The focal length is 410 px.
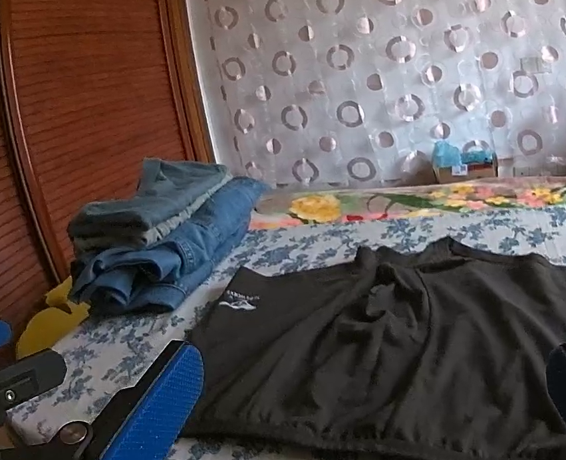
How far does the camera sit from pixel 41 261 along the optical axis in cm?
93.1

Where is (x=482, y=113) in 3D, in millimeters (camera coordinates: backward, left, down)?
(-1873, -989, -606)

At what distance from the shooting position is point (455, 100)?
1907 millimetres

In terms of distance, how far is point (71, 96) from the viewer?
3.319ft

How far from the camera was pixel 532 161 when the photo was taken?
1814 mm

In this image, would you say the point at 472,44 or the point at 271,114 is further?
the point at 271,114

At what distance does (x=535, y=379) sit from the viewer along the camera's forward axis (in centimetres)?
20.0

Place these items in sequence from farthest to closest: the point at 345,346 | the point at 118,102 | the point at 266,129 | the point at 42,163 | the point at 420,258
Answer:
the point at 266,129 > the point at 118,102 > the point at 42,163 > the point at 420,258 > the point at 345,346

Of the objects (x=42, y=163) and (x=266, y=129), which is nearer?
(x=42, y=163)

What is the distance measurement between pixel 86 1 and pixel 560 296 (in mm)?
1337

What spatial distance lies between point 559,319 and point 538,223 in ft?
0.686

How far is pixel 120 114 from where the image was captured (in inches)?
46.81

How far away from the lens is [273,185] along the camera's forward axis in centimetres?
247.0

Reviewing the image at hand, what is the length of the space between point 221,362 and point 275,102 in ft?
6.995

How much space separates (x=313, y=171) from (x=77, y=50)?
1549 millimetres

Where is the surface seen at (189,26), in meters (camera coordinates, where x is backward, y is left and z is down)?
(-2.300, 0.628, -1.226)

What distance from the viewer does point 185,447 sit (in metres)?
0.237

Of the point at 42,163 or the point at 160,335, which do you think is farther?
the point at 42,163

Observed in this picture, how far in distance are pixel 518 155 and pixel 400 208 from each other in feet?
3.373

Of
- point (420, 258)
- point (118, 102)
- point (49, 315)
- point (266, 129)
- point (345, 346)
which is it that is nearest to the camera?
point (345, 346)

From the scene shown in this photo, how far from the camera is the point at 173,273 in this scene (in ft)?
1.436

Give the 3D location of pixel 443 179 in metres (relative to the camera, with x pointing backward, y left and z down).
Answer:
(-1.857, -0.754, -0.243)

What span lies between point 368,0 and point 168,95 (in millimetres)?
1187
